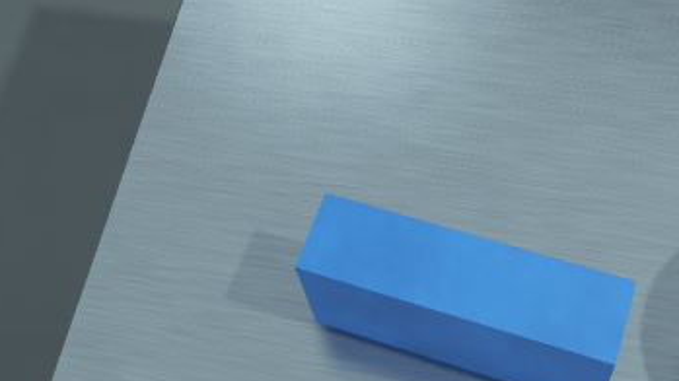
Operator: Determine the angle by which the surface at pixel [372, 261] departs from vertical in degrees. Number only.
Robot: 90
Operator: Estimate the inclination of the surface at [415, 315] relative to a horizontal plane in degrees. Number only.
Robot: 90
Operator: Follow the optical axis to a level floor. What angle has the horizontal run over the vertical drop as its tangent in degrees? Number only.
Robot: 27
